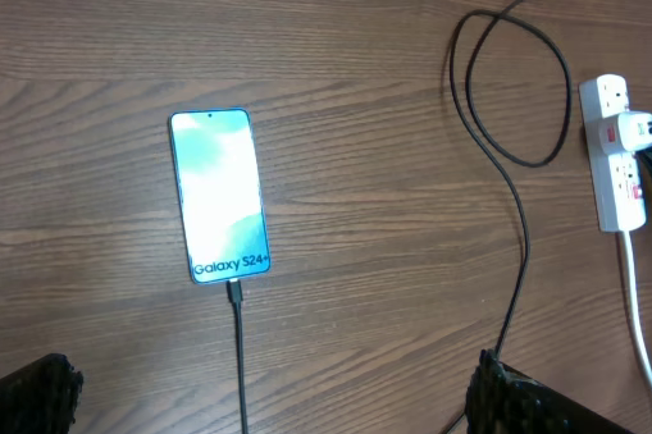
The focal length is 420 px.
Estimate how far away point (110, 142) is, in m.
0.364
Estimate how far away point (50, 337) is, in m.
0.343
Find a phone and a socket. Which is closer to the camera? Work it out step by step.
Phone: pixel (213, 136), depth ≈ 38.5 cm
Socket: pixel (602, 91), depth ≈ 53.6 cm
Depths: 38.5 < 53.6
Closer to the camera: phone
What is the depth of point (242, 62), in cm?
40.6
